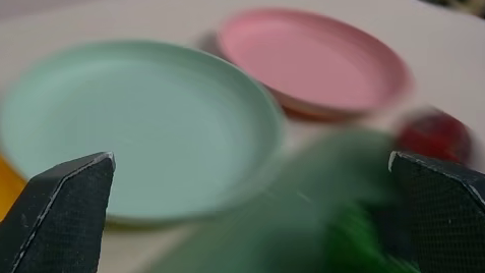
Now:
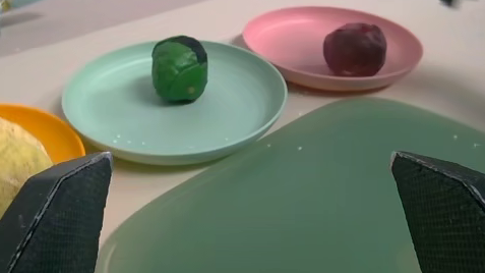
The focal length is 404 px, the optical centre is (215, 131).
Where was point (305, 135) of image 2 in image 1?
[305, 180]
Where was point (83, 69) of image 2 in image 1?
[23, 77]
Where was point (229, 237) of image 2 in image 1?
out of view
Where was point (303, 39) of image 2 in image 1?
[280, 48]
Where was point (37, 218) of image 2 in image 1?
on the gripper
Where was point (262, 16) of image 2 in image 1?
[236, 17]
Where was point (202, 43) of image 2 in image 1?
[172, 48]
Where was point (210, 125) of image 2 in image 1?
[193, 163]
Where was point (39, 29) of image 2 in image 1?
out of view
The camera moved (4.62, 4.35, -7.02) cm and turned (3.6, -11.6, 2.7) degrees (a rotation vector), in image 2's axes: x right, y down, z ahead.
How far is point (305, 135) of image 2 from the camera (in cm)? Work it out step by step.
Same point in image 1: (305, 180)
Lens distortion: small
Without the rotation = (305, 180) rotated by (-3.6, 11.6, -2.7) degrees = (401, 204)
Shift in x = 401 − 305 = 96 px
Pixels from centre = 401 − 215 = 186 px
Depth = (focal length × move right − pixels from centre × move ahead) ÷ shift = (404 × 4.62 − 186 × (-7.02)) ÷ 96 = (1866.48 − (-1305.72)) ÷ 96 = 3172.2 ÷ 96 = 33.0 cm
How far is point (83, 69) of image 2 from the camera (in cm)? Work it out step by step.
Same point in image 1: (23, 77)
Lens distortion: small
Without the rotation = (23, 77) rotated by (-3.6, 11.6, -2.7) degrees = (115, 112)
Shift in y = 112 − 69 = 43 px
Pixels from centre = 112 − 131 = -19 px
Depth = (focal length × move down − pixels from centre × move ahead) ÷ shift = (404 × 4.35 − (-19) × (-7.02)) ÷ 43 = (1757.4 − 133.38) ÷ 43 = 1624.02 ÷ 43 = 37.8 cm
